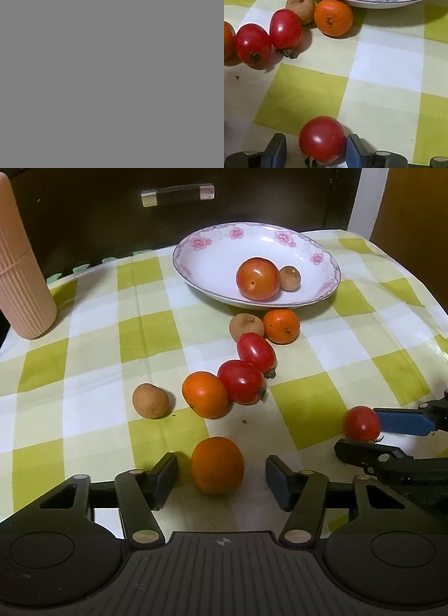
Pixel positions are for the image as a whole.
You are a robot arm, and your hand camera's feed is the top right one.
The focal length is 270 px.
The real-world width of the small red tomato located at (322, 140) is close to 2.7 cm.
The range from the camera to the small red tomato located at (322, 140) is 13.9 cm.
